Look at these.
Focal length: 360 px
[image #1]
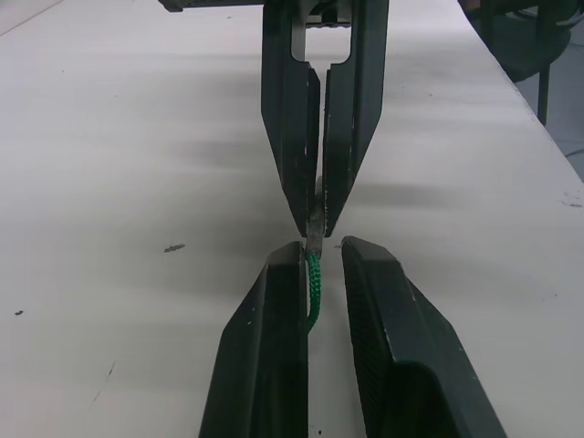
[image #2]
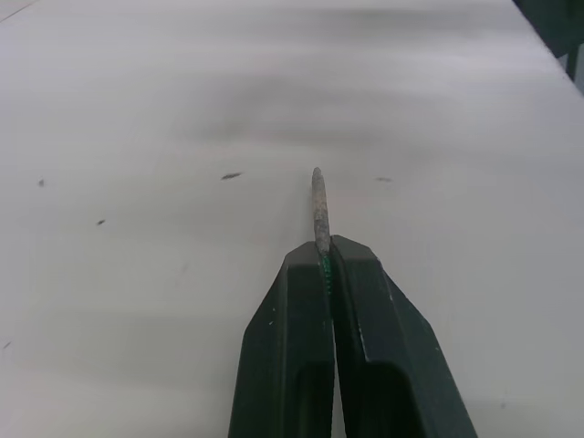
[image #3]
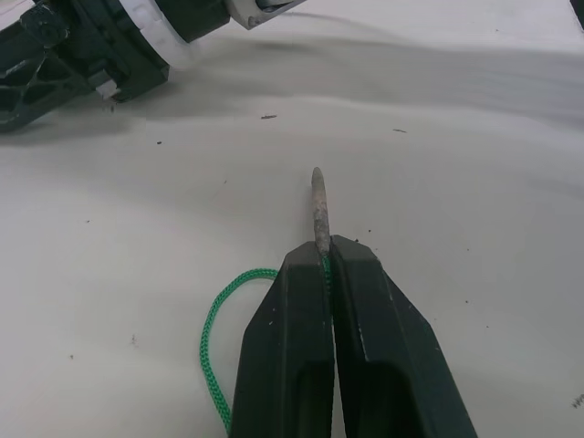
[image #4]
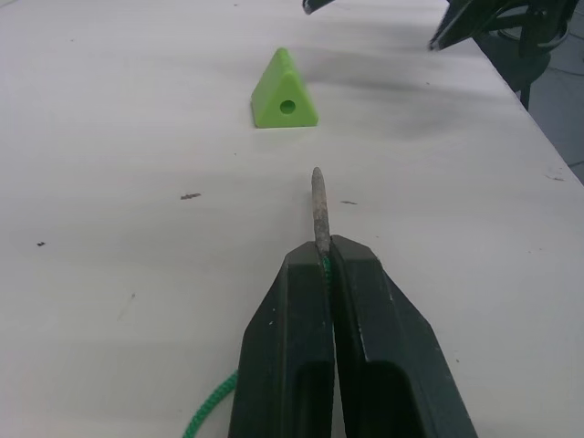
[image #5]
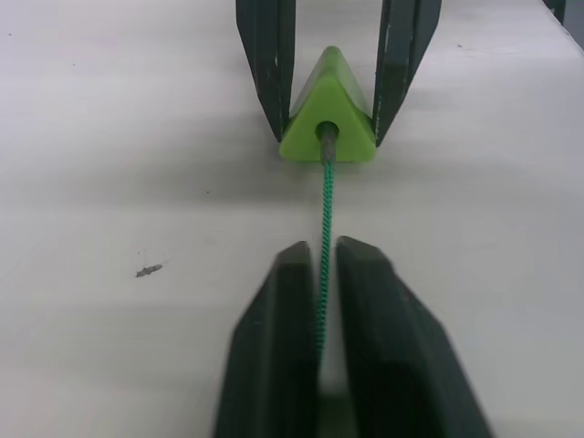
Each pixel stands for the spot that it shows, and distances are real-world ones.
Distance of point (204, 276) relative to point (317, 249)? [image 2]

About 4.3 cm

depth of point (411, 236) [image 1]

About 12.9 cm

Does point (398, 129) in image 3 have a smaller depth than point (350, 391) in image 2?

No

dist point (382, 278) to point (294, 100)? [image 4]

About 11.6 cm

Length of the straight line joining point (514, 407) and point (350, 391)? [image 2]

About 5.0 cm

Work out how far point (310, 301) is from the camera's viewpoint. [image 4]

About 6.7 cm

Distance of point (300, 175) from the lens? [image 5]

About 12.0 cm

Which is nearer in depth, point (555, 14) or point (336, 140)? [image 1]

Point (336, 140)

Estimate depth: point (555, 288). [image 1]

About 11.4 cm

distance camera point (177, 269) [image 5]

About 10.3 cm

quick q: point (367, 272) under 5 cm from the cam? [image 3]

No

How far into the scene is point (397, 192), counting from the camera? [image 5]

About 11.4 cm

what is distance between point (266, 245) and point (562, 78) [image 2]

About 19.4 cm

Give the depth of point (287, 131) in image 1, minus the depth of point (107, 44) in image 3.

-4.7 cm

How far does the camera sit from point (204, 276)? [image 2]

About 11.3 cm

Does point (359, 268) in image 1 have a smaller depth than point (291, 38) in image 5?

Yes

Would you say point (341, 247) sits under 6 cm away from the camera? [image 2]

No

